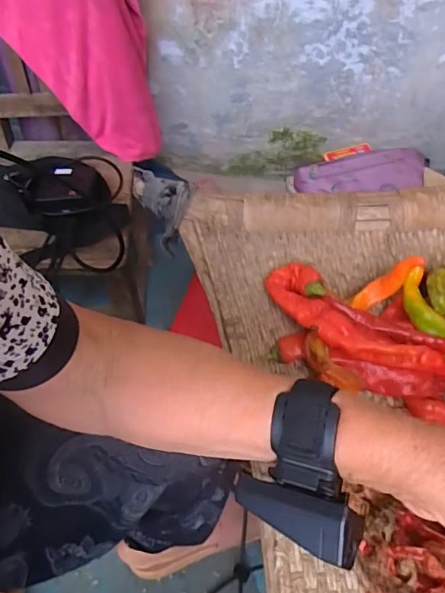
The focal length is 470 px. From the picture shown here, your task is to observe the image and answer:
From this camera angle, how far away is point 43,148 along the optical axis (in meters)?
0.84

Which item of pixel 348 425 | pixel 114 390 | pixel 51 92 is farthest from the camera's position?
pixel 51 92

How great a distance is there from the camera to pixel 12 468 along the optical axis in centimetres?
35.8

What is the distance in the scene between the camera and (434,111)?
3.091ft

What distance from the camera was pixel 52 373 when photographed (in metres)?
0.28

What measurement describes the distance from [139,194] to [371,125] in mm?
681

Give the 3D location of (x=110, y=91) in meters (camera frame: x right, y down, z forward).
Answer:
(-0.182, -0.334, 0.736)

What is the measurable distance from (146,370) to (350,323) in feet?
0.65

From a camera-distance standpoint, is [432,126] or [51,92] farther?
[432,126]

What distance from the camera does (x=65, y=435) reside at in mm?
354

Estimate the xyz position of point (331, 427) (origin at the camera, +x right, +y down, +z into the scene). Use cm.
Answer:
(5.9, 7.1, 26.5)

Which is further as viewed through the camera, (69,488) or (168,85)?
(168,85)

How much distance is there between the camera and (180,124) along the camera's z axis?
0.95 metres

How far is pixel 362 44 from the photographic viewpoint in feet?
2.74

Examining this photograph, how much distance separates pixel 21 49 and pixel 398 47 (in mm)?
653

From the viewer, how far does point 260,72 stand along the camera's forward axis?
0.88 meters

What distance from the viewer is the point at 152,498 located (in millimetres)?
358

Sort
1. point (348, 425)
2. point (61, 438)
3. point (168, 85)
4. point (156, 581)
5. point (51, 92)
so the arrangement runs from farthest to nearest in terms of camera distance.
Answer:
point (168, 85)
point (51, 92)
point (156, 581)
point (61, 438)
point (348, 425)

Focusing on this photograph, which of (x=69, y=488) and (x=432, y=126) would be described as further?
(x=432, y=126)

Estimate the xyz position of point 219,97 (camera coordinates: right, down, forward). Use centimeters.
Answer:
(-0.7, -40.1, 91.8)

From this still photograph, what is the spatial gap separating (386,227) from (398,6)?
1.786 feet

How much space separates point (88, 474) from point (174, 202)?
0.26 meters

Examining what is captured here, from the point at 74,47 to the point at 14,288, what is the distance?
23.97 inches
